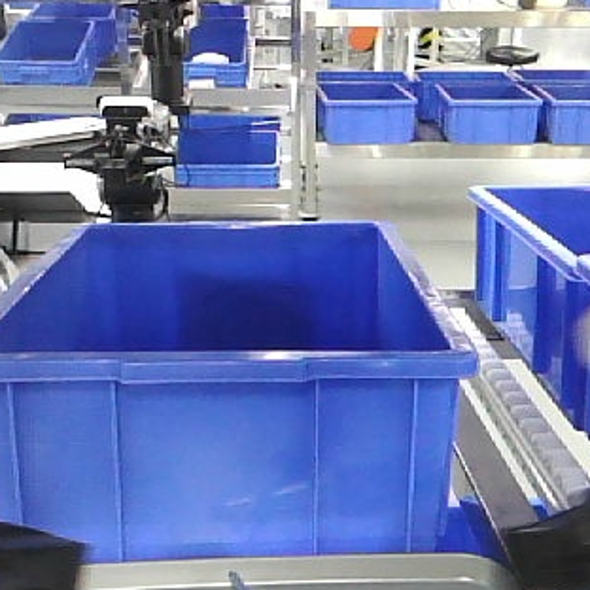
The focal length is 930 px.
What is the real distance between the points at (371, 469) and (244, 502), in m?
0.092
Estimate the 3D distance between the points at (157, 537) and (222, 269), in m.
0.456
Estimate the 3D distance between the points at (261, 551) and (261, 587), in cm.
2.7
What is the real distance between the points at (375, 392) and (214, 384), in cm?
10.9
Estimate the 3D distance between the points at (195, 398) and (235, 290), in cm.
44.6
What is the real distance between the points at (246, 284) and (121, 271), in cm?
14.1
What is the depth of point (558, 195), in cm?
128.8
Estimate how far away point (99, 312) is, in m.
1.050
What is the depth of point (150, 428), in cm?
63.4
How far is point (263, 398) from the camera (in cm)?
63.3
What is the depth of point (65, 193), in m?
1.802
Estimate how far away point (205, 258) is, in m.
1.051
